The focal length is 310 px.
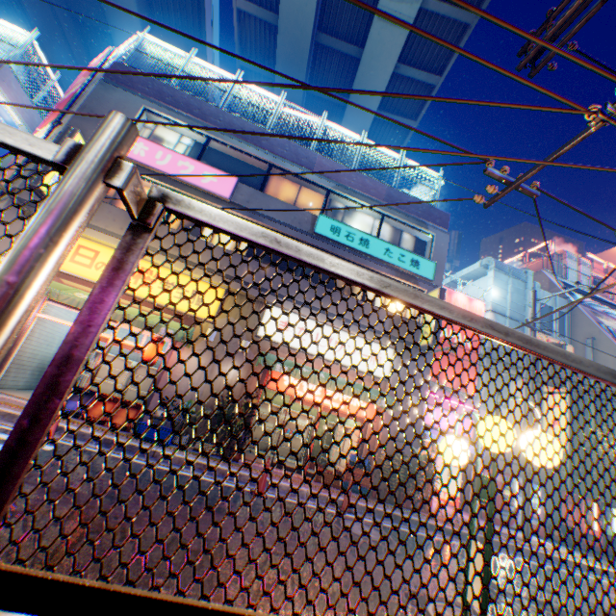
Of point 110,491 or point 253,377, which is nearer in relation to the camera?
point 110,491

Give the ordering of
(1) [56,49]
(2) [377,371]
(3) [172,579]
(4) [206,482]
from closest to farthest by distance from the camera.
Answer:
(3) [172,579]
(4) [206,482]
(2) [377,371]
(1) [56,49]

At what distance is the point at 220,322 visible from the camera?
1119 centimetres

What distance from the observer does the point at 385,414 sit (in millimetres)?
11602

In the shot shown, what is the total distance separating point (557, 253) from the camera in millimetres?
25766

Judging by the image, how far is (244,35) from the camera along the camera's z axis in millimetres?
21484

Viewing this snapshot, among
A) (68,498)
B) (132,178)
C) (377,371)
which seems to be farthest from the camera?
(377,371)

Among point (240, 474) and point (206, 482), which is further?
point (240, 474)

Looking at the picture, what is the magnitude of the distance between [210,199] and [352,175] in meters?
6.55

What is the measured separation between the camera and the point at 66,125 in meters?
11.4

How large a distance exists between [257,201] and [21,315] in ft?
41.7

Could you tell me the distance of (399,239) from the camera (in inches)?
582

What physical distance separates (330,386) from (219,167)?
10234 mm

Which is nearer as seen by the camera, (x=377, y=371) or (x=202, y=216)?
(x=202, y=216)

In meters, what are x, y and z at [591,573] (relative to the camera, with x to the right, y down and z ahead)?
(9.05, 8.47, 9.84)

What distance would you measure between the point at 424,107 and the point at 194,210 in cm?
2700

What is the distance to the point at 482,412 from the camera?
15086 mm

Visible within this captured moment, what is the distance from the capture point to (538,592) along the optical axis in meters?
6.43

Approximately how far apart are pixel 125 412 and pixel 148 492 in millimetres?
4888

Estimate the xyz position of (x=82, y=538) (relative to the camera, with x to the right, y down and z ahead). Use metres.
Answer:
(-2.56, 2.61, 3.49)

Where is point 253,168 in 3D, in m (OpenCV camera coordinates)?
(-2.42, -6.20, 13.73)

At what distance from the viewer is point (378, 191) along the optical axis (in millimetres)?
14383

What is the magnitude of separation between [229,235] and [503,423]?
2.57 meters
